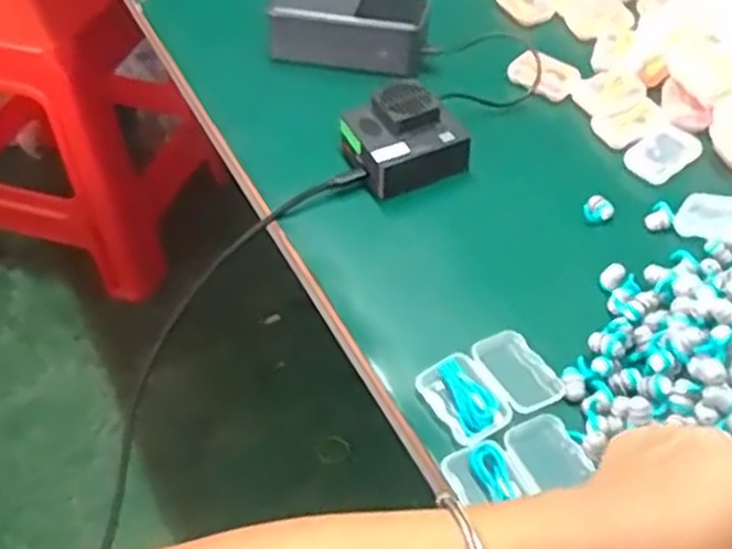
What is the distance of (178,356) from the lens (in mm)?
1417

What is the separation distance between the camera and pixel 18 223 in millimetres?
1540

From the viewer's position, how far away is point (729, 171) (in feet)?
2.065

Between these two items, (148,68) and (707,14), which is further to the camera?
(148,68)

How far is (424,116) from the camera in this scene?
0.616 metres

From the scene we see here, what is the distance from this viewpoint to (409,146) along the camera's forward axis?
606mm

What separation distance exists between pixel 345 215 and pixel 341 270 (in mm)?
50

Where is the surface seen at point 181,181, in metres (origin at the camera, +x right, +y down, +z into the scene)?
(-0.341, -0.172, 1.545)

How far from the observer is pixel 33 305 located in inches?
61.16

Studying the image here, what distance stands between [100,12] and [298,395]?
2.274 feet

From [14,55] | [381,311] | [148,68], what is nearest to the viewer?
[381,311]

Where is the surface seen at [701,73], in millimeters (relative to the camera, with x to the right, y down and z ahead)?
(262, -157, 650)

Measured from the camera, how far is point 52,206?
4.985 ft

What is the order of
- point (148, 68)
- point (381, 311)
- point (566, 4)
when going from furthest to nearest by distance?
1. point (148, 68)
2. point (566, 4)
3. point (381, 311)

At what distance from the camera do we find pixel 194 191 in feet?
5.070

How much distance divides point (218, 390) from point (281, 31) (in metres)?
0.826

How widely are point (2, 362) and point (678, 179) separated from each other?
1.244 metres

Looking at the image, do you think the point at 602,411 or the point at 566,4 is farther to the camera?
the point at 566,4

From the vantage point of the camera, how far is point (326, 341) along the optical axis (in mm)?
1422

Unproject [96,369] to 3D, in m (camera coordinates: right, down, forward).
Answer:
(-0.473, 0.168, 1.470)

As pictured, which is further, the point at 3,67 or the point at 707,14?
the point at 3,67

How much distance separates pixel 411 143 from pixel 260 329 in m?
0.873

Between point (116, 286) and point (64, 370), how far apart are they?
17.8 cm
